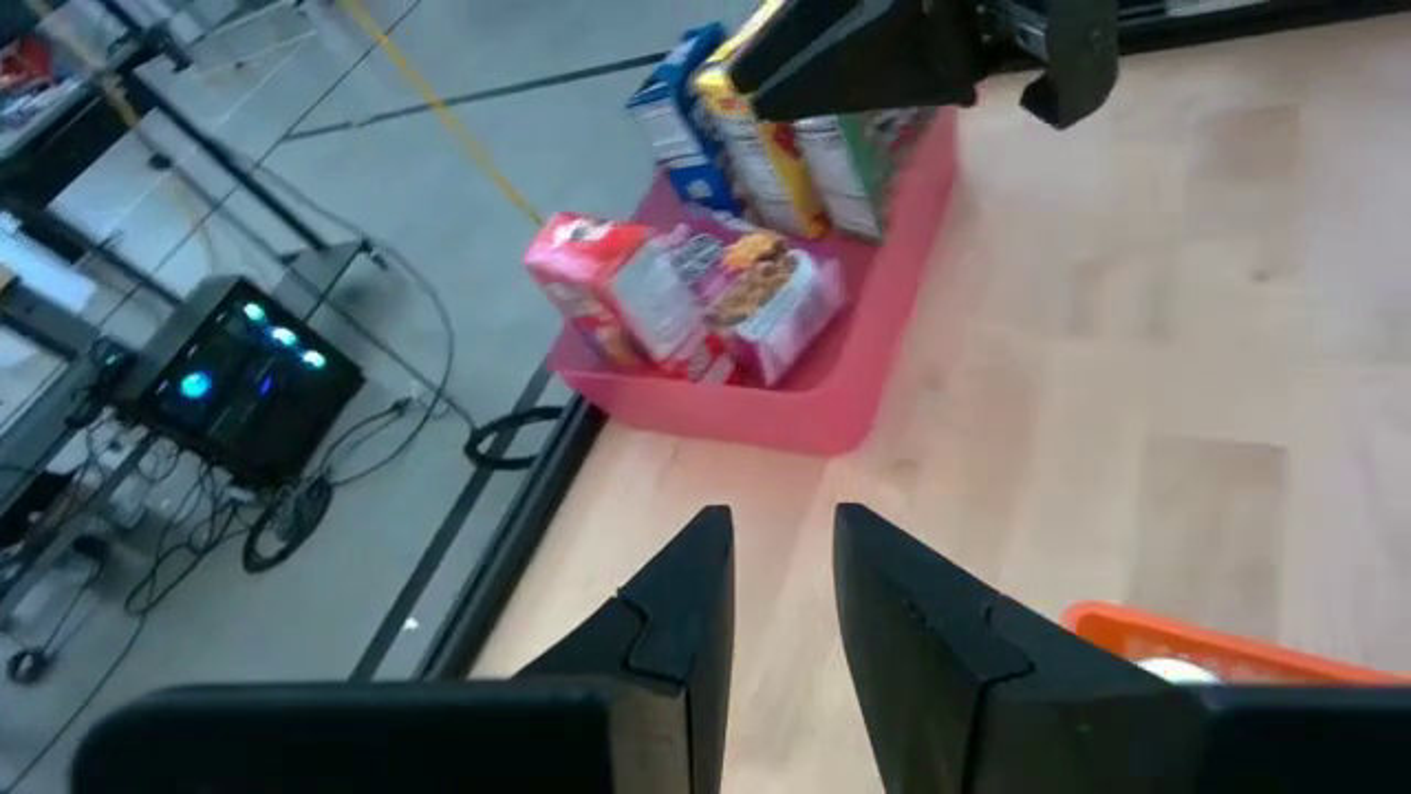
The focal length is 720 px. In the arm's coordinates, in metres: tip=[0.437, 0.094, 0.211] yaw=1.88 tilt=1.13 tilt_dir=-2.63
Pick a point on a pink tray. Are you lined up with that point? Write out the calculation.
Pink tray: pixel (750, 402)
Spot straight below the gripper: below the picture
Offset right in the picture ≈ -0.053 m
Offset up in the picture ≈ 0.168 m
Picture right, in the arm's axes = (cos(yaw), sin(yaw)) = (cos(1.88), sin(1.88)) = (-0.304, 0.953)
Picture up, in the arm's axes = (-sin(yaw), cos(yaw)) = (-0.953, -0.304)
Move = offset right × picture right + offset up × picture up = -0.053 × (-0.304, 0.953) + 0.168 × (-0.953, -0.304) = (-0.144, -0.102) m
New position = tip + move = (0.437, 0.094) + (-0.144, -0.102) = (0.293, -0.008) m
Length of the move = √((-0.144)² + (-0.102)²) = 0.176 m
Lined up (within 0.02 m)? 0.176 ≥ 0.02, so no
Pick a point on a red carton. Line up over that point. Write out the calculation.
Red carton: pixel (596, 279)
Spot straight below the gripper: below the picture
Offset right in the picture ≈ -0.105 m
Offset up in the picture ≈ 0.213 m
Picture right, in the arm's axes = (cos(yaw), sin(yaw)) = (cos(1.88), sin(1.88)) = (-0.304, 0.953)
Picture up, in the arm's axes = (-sin(yaw), cos(yaw)) = (-0.953, -0.304)
Move = offset right × picture right + offset up × picture up = -0.105 × (-0.304, 0.953) + 0.213 × (-0.953, -0.304) = (-0.171, -0.165) m
New position = tip + move = (0.437, 0.094) + (-0.171, -0.165) = (0.266, -0.071) m
Length of the move = √((-0.171)² + (-0.165)²) = 0.238 m
Lined up before moving (within 0.02 m)? 0.238 ≥ 0.02, so no
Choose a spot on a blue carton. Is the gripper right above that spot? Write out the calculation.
Blue carton: pixel (671, 100)
Spot straight below the gripper: below the picture
Offset right in the picture ≈ -0.068 m
Offset up in the picture ≈ 0.358 m
Picture right, in the arm's axes = (cos(yaw), sin(yaw)) = (cos(1.88), sin(1.88)) = (-0.304, 0.953)
Picture up, in the arm's axes = (-sin(yaw), cos(yaw)) = (-0.953, -0.304)
Move = offset right × picture right + offset up × picture up = -0.068 × (-0.304, 0.953) + 0.358 × (-0.953, -0.304) = (-0.321, -0.174) m
New position = tip + move = (0.437, 0.094) + (-0.321, -0.174) = (0.116, -0.080) m
Length of the move = √((-0.321)² + (-0.174)²) = 0.365 m
Lined up (within 0.02 m)? 0.365 ≥ 0.02, so no
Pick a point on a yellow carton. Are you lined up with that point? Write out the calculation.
Yellow carton: pixel (759, 144)
Spot straight below the gripper: below the picture
Offset right in the picture ≈ -0.027 m
Offset up in the picture ≈ 0.332 m
Picture right, in the arm's axes = (cos(yaw), sin(yaw)) = (cos(1.88), sin(1.88)) = (-0.304, 0.953)
Picture up, in the arm's axes = (-sin(yaw), cos(yaw)) = (-0.953, -0.304)
Move = offset right × picture right + offset up × picture up = -0.027 × (-0.304, 0.953) + 0.332 × (-0.953, -0.304) = (-0.308, -0.127) m
New position = tip + move = (0.437, 0.094) + (-0.308, -0.127) = (0.129, -0.033) m
Length of the move = √((-0.308)² + (-0.127)²) = 0.333 m
Lined up (within 0.02 m)? 0.333 ≥ 0.02, so no
